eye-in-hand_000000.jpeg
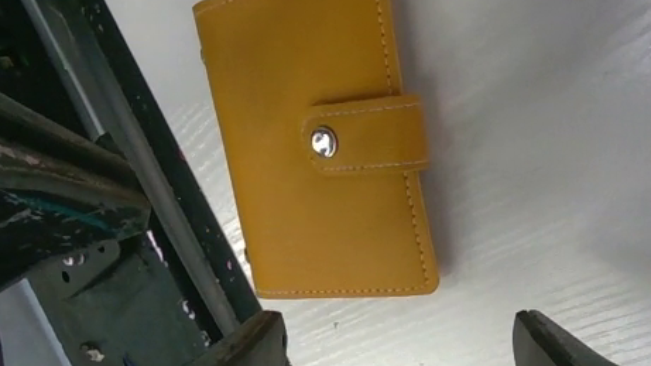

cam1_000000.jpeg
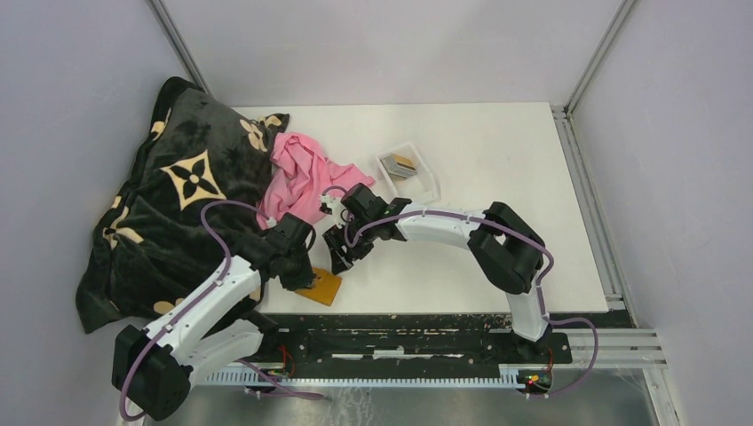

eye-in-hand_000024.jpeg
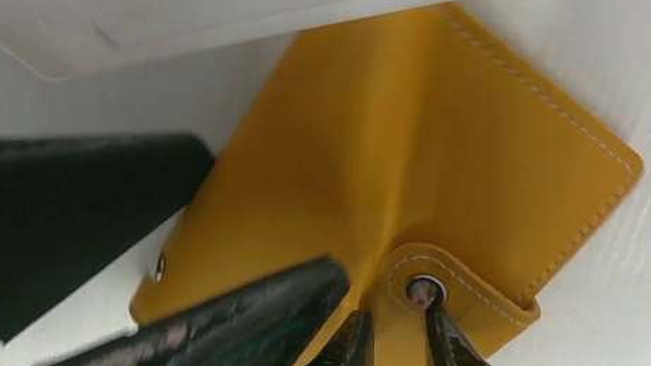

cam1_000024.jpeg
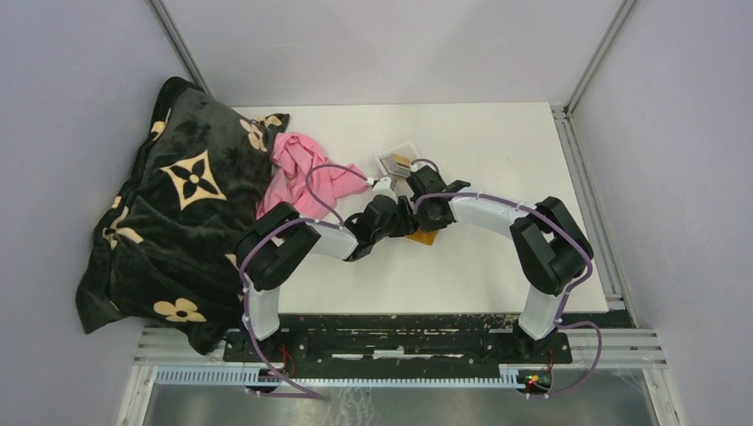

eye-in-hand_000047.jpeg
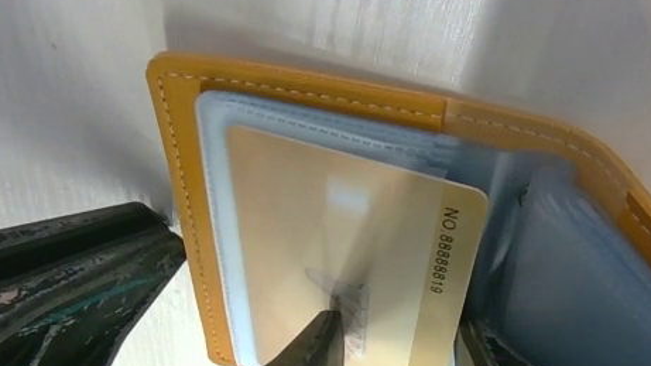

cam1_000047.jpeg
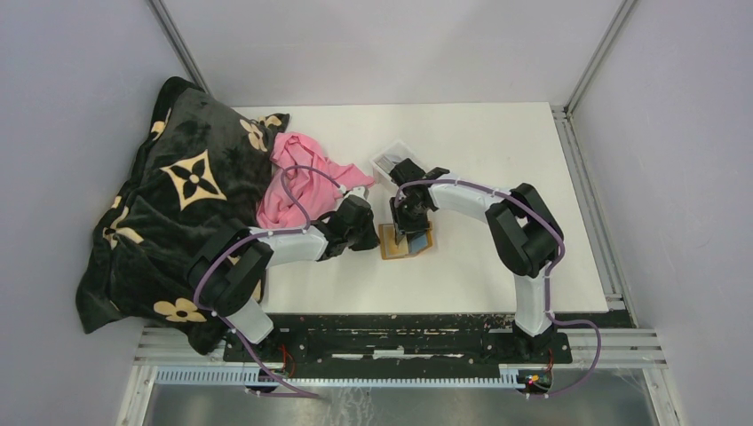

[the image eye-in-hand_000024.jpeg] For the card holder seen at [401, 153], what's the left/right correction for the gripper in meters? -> 0.001 meters to the right.
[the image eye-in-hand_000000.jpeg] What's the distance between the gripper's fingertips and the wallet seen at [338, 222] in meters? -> 0.058 meters.
